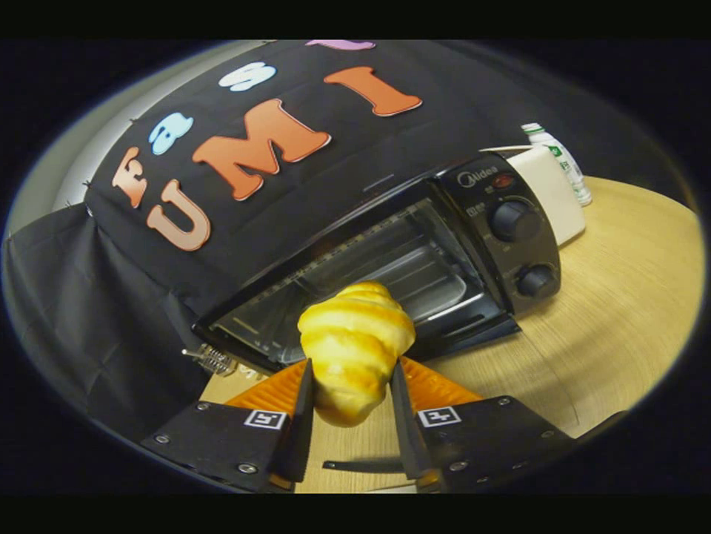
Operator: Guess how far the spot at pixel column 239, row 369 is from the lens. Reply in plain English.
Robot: The camera sees the spot at pixel column 239, row 369 at a depth of 512 mm.
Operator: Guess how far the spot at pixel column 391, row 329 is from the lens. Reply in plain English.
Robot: The camera sees the spot at pixel column 391, row 329 at a depth of 141 mm.
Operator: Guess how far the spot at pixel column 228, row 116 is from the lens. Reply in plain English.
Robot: The camera sees the spot at pixel column 228, row 116 at a depth of 550 mm.
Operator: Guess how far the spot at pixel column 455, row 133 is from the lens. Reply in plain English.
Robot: The camera sees the spot at pixel column 455, row 133 at a depth of 573 mm.
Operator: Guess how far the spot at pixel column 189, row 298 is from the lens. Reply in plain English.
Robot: The camera sees the spot at pixel column 189, row 298 at a depth of 908 mm.
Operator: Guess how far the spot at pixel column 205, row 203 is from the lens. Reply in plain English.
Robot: The camera sees the spot at pixel column 205, row 203 at a depth of 699 mm.
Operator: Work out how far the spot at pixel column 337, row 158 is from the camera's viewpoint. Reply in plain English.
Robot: In this image, the depth of the spot at pixel column 337, row 158 is roughly 636 mm.
